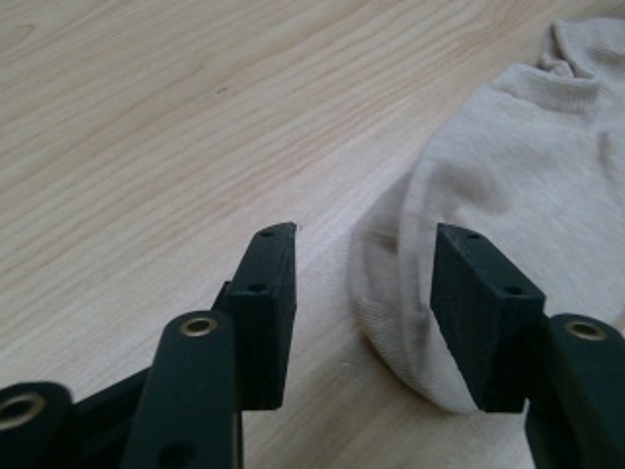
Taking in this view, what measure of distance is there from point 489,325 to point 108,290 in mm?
125

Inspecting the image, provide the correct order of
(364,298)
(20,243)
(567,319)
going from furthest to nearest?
1. (20,243)
2. (364,298)
3. (567,319)

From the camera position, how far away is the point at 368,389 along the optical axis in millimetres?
126

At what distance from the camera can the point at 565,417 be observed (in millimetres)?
59

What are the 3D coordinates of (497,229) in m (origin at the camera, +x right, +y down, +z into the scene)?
(0.063, -0.002, 0.142)

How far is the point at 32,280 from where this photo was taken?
0.151 metres

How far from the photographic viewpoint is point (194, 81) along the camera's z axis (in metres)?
0.201

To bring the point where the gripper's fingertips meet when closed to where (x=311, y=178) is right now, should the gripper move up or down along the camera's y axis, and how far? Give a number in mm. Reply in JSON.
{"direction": "up", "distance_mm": 29}

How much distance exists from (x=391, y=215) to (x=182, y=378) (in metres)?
0.110

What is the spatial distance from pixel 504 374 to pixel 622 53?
0.607 feet

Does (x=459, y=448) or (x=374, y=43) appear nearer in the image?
(x=459, y=448)

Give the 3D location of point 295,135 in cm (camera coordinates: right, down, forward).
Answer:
(-0.7, -4.2, 18.0)

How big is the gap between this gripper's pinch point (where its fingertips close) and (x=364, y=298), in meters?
0.029

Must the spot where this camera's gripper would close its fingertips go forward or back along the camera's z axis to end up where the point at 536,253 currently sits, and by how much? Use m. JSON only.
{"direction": "forward", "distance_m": 0.021}

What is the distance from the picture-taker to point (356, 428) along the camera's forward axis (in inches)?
4.74

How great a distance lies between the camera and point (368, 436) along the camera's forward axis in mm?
119

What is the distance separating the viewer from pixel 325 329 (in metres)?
0.136

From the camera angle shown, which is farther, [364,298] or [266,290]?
[364,298]

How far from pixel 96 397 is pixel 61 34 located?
0.232 m

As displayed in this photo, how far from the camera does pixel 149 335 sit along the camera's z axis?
0.138 m

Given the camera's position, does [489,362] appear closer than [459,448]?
Yes

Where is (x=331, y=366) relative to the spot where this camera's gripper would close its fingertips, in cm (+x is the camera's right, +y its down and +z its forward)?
(-0.7, 3.3, 1.7)

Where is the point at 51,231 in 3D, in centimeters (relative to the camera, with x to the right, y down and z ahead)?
(-9.8, -0.1, 16.1)

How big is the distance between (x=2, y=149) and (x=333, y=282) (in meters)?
0.155

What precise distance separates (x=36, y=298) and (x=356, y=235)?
11.3 centimetres

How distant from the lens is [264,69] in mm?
203

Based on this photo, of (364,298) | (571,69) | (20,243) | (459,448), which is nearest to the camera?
(459,448)
